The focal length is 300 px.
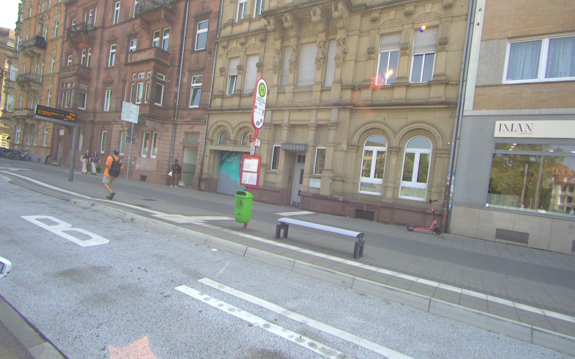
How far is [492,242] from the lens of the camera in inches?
397

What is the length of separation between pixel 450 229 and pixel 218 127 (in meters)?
13.5

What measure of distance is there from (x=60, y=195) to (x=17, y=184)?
296 cm

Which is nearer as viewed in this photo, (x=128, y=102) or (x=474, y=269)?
(x=474, y=269)

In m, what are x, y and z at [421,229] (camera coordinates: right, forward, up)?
(4.79, 10.64, -1.46)

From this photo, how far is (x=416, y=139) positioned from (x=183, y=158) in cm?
1422

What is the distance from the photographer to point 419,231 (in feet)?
36.0

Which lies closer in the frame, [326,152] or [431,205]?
[431,205]

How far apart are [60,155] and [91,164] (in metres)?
11.9

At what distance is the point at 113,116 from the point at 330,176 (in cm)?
2022

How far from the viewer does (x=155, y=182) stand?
2031 centimetres

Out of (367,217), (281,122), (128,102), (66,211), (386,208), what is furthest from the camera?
(128,102)

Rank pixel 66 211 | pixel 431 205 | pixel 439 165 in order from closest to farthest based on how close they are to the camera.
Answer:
pixel 66 211, pixel 431 205, pixel 439 165

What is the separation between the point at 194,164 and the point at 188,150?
1124 mm

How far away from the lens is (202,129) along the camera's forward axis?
1850 cm

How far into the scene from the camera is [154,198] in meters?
12.6

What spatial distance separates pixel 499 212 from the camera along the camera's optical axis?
34.0ft

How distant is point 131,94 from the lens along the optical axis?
20828mm

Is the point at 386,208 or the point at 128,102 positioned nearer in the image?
the point at 386,208

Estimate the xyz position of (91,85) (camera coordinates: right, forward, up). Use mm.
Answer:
(-17269, 25817, 8583)

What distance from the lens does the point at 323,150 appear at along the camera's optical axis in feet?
49.4

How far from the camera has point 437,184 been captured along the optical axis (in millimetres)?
11539

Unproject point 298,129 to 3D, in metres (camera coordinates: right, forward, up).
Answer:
(0.50, 14.98, 2.82)
